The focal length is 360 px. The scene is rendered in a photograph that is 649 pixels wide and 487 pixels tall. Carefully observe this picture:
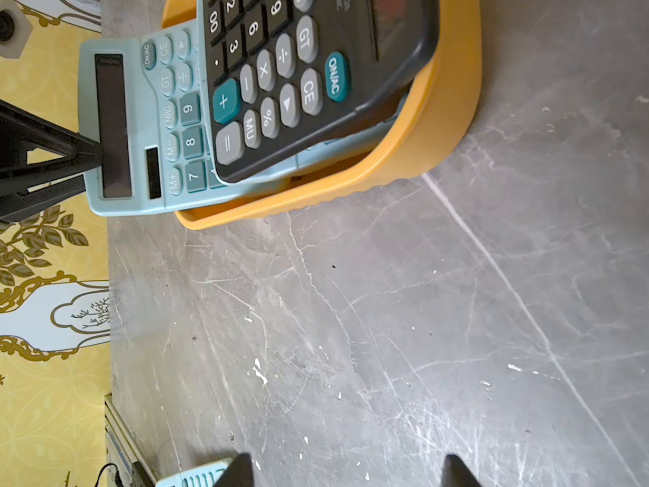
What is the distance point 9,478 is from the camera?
0.677m

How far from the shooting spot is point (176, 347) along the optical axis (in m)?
0.478

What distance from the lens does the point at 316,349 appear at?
10.75 inches

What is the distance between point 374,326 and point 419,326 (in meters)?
0.035

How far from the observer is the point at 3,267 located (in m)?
0.644

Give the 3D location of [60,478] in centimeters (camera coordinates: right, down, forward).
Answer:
(-54.7, 45.7, 73.3)

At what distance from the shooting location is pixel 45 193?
26.5 cm

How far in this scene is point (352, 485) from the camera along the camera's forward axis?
245 millimetres

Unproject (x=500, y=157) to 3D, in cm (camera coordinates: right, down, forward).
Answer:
(8.7, -3.9, 17.5)

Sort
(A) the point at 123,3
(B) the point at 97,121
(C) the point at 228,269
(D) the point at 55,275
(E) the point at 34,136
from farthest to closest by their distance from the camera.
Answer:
(D) the point at 55,275 > (A) the point at 123,3 > (C) the point at 228,269 > (B) the point at 97,121 > (E) the point at 34,136

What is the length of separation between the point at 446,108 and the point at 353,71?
0.041 meters

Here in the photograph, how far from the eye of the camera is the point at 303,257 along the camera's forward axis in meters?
0.283

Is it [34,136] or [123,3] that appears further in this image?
[123,3]

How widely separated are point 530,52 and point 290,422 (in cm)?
28.8

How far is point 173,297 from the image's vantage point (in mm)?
481

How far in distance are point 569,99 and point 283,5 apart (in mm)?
134

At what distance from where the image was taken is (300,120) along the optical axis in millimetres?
166

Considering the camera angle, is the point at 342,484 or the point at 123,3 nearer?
the point at 342,484

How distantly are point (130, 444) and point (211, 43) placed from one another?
69.3 cm

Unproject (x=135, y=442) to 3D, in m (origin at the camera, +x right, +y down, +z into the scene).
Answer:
(-0.338, 0.335, 0.632)

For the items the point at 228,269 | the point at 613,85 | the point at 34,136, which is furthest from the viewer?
the point at 228,269

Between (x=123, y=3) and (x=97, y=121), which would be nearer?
(x=97, y=121)
